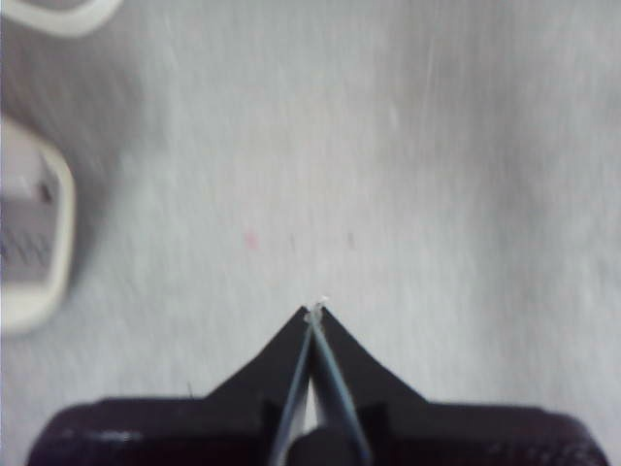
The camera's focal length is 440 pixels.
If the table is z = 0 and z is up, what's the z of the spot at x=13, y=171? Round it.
It's 5 inches up.
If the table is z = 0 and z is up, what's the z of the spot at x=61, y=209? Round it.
It's 2 inches up.
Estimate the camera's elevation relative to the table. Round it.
The camera is at 16 inches.
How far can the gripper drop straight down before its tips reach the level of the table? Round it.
The drop is 10 inches.
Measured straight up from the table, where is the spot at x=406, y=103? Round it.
Its height is 0 inches.
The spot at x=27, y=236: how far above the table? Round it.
Its height is 4 inches.
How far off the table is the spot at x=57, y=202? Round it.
Its height is 2 inches.
